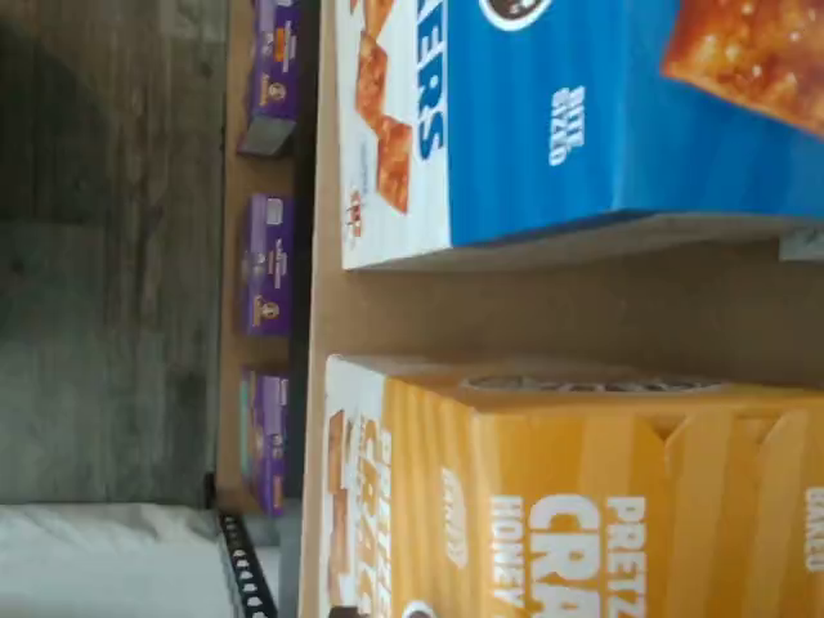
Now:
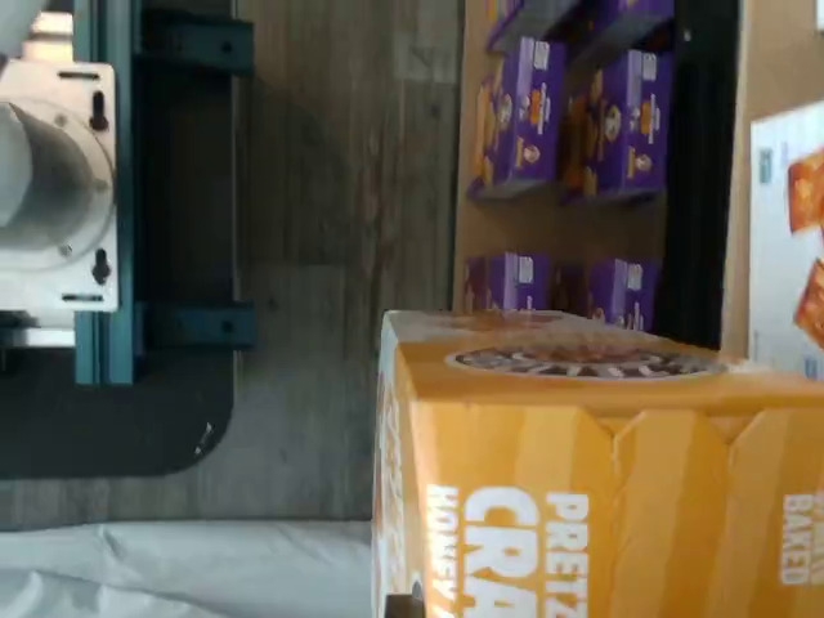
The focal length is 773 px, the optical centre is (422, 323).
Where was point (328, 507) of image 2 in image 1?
[87, 490]
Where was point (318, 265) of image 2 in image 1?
[73, 226]
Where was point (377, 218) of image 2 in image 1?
[142, 177]
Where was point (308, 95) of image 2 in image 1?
[62, 45]
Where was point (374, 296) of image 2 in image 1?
[140, 264]
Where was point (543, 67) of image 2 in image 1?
[286, 4]
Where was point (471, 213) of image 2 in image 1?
[239, 170]
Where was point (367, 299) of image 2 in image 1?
[131, 263]
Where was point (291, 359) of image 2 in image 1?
[42, 328]
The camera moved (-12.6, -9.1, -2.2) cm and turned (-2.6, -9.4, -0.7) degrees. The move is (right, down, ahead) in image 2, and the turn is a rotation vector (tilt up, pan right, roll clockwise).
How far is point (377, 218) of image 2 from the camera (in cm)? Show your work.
In image 1: (142, 177)
Lens distortion: small
Corrected for the turn = (142, 177) rotated by (2.6, 9.4, 0.7) degrees = (279, 145)
Shift in x = 279 - 377 = -98 px
Pixels from centre = 279 - 422 = -143 px
Depth = (focal length * move right - pixels from centre * move ahead) / shift = (773 * (-12.6) - (-143) * (-2.2)) / (-98) = (-9739.8 - 314.6) / (-98) = -10054.4 / (-98) = 102.6 cm
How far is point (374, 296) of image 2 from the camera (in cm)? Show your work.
In image 1: (140, 264)
Lens distortion: small
Corrected for the turn = (140, 264) rotated by (2.6, 9.4, 0.7) degrees = (277, 229)
Shift in x = 277 - 374 = -97 px
Pixels from centre = 277 - 422 = -145 px
Depth = (focal length * move right - pixels from centre * move ahead) / shift = (773 * (-12.6) - (-145) * (-2.2)) / (-97) = (-9739.8 - 319) / (-97) = -10058.8 / (-97) = 103.7 cm
